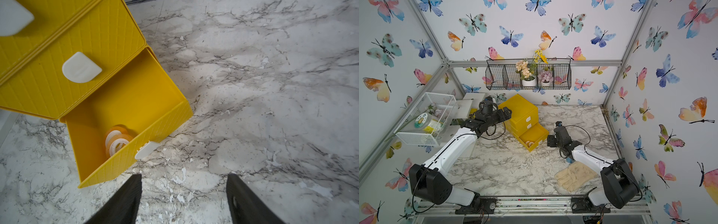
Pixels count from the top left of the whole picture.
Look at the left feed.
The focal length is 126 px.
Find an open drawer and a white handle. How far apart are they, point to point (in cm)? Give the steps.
Open drawer: at (155, 125), depth ≈ 17.0 cm
White handle: at (81, 67), depth ≈ 16.1 cm
Difference across the image ≈ 11.7 cm
Depth difference = 17.0 - 16.1 = 0.9 cm
Distance = sqrt(difference across the image^2 + depth difference^2) = sqrt(11.7^2 + 0.9^2) = 11.7 cm
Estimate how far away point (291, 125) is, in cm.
18.3
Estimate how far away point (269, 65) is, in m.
0.219
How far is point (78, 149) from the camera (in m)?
0.199
